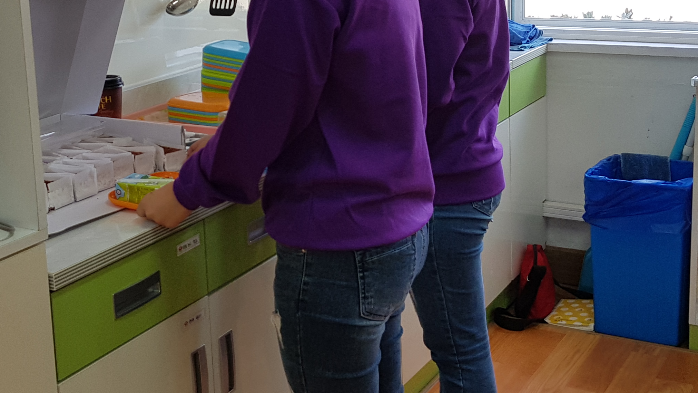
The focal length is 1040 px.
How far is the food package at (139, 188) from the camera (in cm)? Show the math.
Endpoints: (109, 199), (178, 172)
Real size ≈ 13.3 cm
Size in pixels = √((178 - 109)² + (199 - 172)²) = 74 px
Distance = focal length × real size / size in pixels = 1040 × 13.3 / 74 = 186.9 cm
